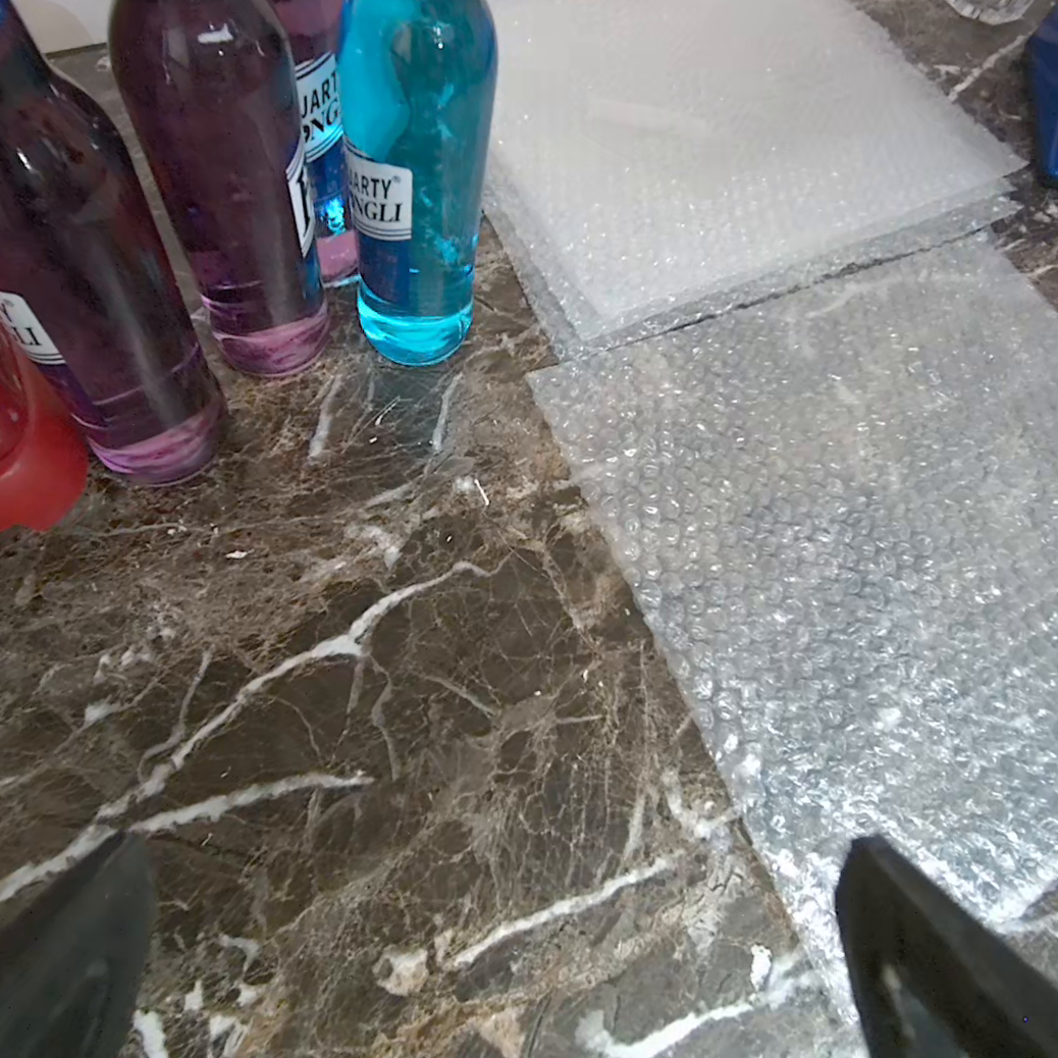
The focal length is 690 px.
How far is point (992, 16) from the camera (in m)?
0.512
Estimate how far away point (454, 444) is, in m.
0.307
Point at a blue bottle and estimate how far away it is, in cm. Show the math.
Position in the image: (419, 139)
Opposite edges: (341, 120), (491, 120)
Span in pixels = 491 − 341 = 150 px
Physical span ≈ 5.0 cm
Distance from the camera = focal length × physical span / span in pixels = 690 × 5.0 / 150 = 23.0 cm
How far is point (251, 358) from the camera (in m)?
0.296
